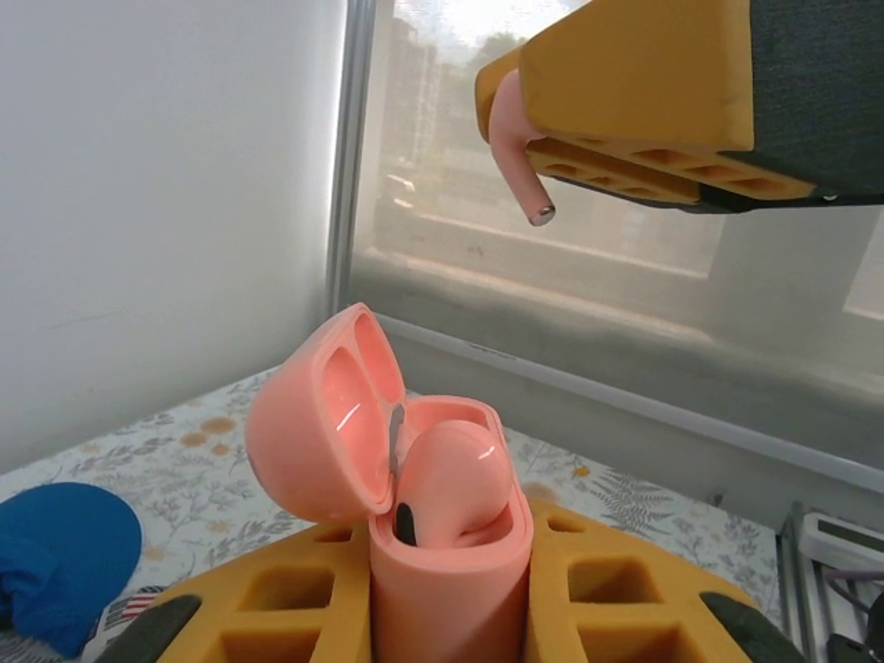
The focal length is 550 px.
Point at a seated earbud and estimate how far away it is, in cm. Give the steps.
Location: (456, 477)
Edge pixels: (399, 477), (509, 494)
Size in the image = sqrt((509 - 399)^2 + (494 - 477)^2) = 111 px
Physical size ≈ 1.4 cm
Distance = focal length * physical size / size in the image = 550 * 1.4 / 111 = 6.9 cm
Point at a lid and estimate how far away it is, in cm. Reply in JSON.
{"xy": [318, 427], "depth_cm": 5.9}
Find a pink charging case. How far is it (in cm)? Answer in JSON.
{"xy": [446, 604], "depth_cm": 6.2}
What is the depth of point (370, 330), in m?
0.104
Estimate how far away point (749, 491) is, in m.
0.745
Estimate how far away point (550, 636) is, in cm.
6.1
